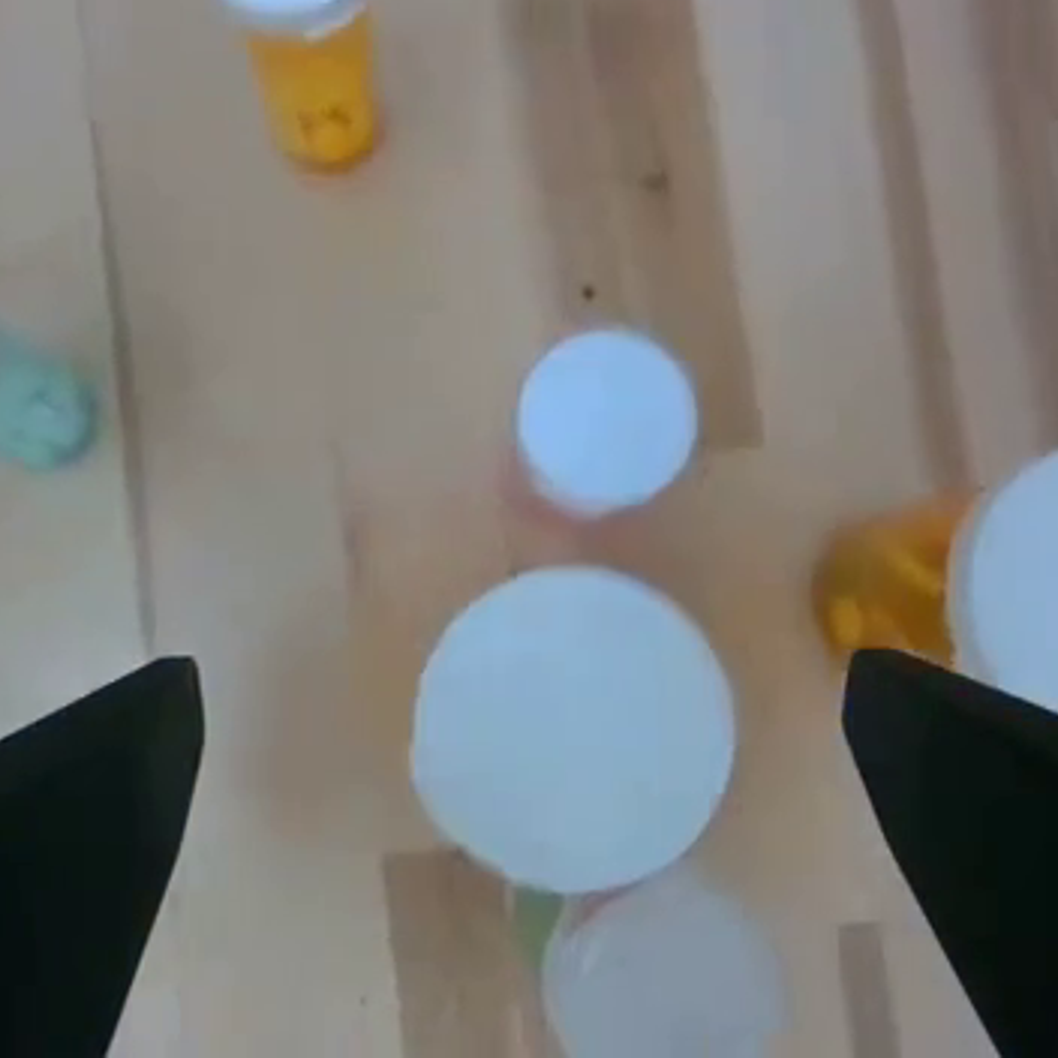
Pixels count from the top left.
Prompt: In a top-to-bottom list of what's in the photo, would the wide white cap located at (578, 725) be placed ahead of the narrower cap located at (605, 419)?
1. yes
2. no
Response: 2

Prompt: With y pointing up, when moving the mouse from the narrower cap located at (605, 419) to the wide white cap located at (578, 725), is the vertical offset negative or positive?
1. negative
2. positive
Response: 1

